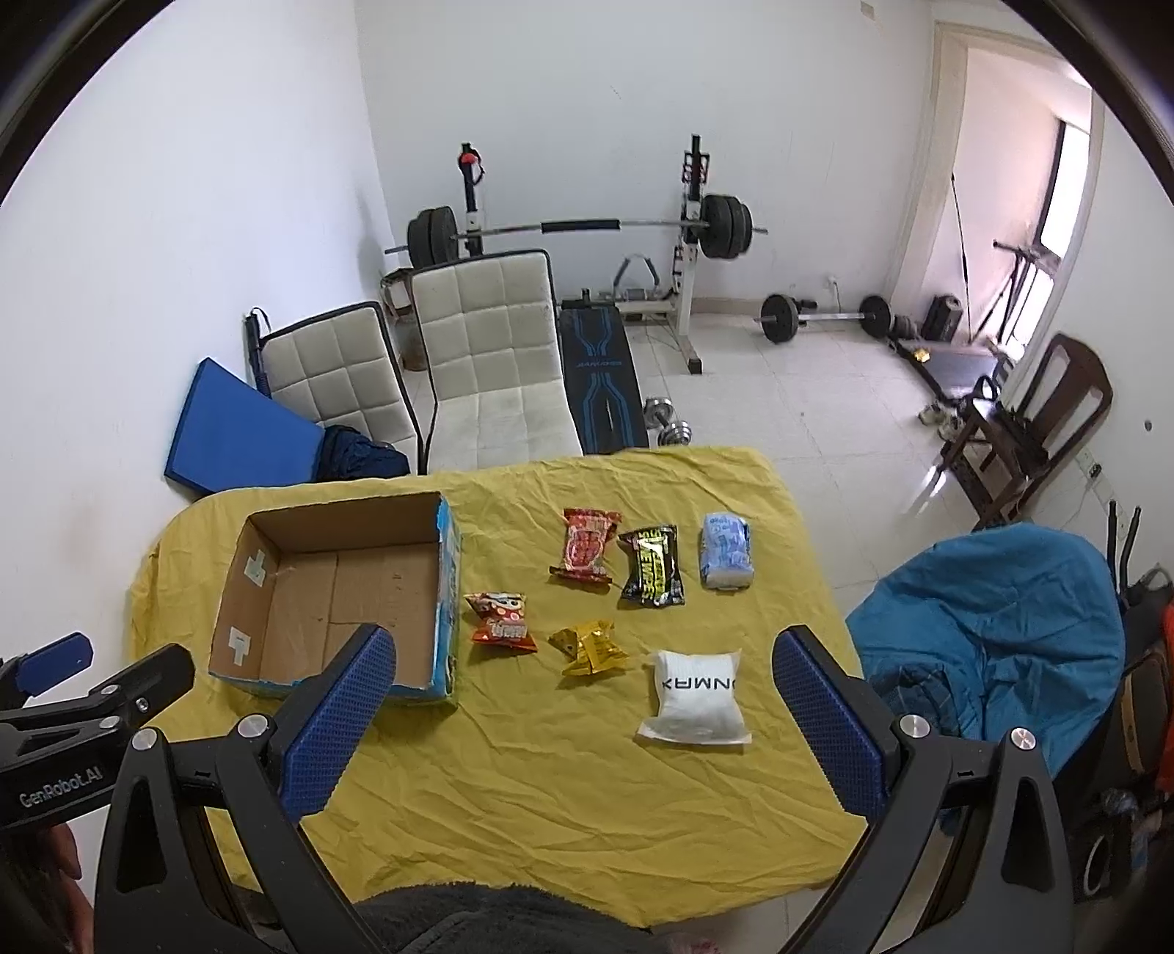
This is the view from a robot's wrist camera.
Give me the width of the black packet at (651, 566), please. 6.8 centimetres
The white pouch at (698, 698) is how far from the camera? 44.3 centimetres
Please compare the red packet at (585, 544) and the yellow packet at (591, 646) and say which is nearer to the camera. the yellow packet
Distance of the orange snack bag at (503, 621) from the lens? 51.6 centimetres
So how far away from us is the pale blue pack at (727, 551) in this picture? 57.0 centimetres
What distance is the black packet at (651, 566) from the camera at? 59.1 centimetres
